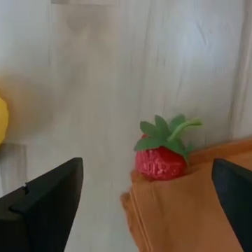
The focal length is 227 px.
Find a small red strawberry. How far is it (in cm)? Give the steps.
Pixel: (161, 160)
Edge pixels: (140, 139), (189, 152)
Size in pixels = √((189 - 140)² + (152 - 139)²) = 51 px
Actual size ≈ 3.2 cm
Depth = focal length × actual size / size in pixels = 227 × 3.2 / 51 = 14.2 cm
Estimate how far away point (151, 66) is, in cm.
14.7
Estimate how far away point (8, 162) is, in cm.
17.5
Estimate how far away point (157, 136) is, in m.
0.14
